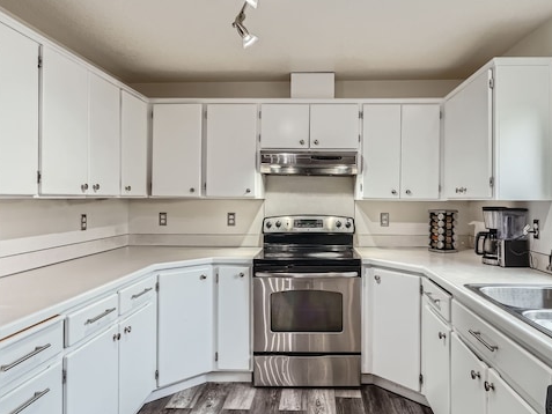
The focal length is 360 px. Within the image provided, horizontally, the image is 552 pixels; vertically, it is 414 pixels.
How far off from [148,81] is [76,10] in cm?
123

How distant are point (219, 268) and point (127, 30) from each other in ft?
5.44

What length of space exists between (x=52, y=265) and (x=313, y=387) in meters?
1.90

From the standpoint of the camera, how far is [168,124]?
293cm

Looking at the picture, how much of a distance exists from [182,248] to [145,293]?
0.95 meters

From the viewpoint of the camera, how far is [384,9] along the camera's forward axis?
73.7 inches

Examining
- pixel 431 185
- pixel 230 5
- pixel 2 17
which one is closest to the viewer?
pixel 2 17

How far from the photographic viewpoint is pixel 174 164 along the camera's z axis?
9.60ft

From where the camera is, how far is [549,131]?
5.98 feet

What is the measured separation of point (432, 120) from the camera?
2677 mm

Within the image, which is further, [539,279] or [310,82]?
[310,82]

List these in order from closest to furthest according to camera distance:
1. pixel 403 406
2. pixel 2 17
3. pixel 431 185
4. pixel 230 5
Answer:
1. pixel 2 17
2. pixel 230 5
3. pixel 403 406
4. pixel 431 185

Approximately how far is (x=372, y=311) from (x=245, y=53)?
205 centimetres

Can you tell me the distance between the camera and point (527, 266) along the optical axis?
203 centimetres

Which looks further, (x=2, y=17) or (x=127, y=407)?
(x=127, y=407)

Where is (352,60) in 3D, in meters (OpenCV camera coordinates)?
(0.58, -1.09, 2.60)

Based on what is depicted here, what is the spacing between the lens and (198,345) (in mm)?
2569

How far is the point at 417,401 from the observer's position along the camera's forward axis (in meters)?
2.32

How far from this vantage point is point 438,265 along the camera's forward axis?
7.18 ft

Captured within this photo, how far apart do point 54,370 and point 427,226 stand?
271 centimetres

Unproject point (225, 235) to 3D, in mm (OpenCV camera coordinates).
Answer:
(-442, 249, 3230)

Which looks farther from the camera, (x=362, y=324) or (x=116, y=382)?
(x=362, y=324)

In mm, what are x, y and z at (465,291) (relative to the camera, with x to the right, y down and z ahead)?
(866, 387, 1556)
